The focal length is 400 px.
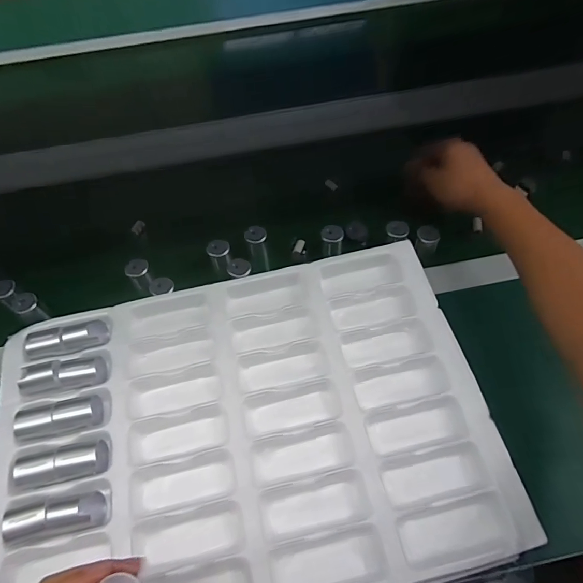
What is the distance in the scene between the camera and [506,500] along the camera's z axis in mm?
320

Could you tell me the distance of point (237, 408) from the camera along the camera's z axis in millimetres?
381

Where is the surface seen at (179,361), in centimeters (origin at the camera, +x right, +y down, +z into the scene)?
(-11.5, 7.4, 41.2)

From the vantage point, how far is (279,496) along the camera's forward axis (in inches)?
13.47

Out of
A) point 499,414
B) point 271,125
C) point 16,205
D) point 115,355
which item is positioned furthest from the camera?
point 271,125

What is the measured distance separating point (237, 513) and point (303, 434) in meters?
0.089

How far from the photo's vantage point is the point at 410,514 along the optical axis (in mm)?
323

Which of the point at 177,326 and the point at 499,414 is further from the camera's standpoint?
the point at 499,414

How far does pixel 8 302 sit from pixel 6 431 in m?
0.199

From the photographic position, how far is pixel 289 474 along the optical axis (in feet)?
1.153

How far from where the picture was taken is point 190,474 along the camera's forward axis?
0.350m

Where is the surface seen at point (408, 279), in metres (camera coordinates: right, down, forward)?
(0.130, -0.012, 0.441)

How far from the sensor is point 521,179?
59.3 cm

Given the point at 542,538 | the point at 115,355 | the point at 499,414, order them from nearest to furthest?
the point at 542,538 → the point at 115,355 → the point at 499,414

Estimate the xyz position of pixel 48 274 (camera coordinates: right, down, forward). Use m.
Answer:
(-0.375, -0.025, 0.628)

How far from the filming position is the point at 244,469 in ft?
1.129

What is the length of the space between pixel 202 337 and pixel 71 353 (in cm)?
13.5

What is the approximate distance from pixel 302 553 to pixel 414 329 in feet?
0.769

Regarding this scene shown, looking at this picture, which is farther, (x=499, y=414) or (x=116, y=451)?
(x=499, y=414)

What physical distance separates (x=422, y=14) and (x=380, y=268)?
161.0cm

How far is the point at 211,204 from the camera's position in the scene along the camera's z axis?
0.687 m

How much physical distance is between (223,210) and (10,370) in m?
0.388

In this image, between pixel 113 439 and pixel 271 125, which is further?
pixel 271 125
